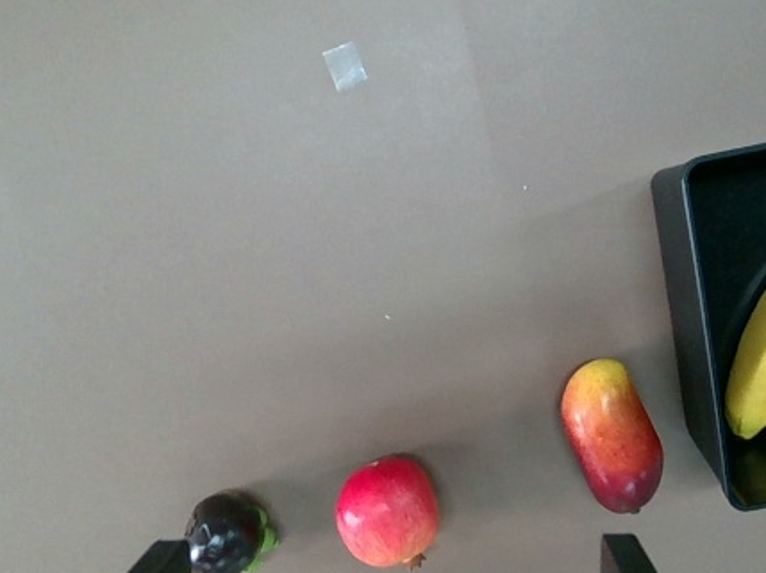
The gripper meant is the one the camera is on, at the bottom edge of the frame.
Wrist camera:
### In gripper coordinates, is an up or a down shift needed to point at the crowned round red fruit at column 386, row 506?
Down

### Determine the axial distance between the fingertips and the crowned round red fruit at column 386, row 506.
~32.6 centimeters

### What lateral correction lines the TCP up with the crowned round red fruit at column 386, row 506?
Left: 3.2 centimeters

